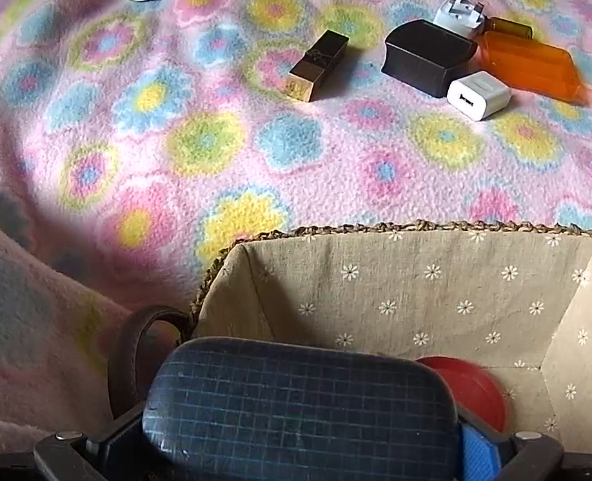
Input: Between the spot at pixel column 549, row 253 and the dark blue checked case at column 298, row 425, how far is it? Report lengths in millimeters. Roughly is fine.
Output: 200 millimeters
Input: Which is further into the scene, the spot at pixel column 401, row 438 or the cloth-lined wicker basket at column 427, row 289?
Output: the cloth-lined wicker basket at column 427, row 289
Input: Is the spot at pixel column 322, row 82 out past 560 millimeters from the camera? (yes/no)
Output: no
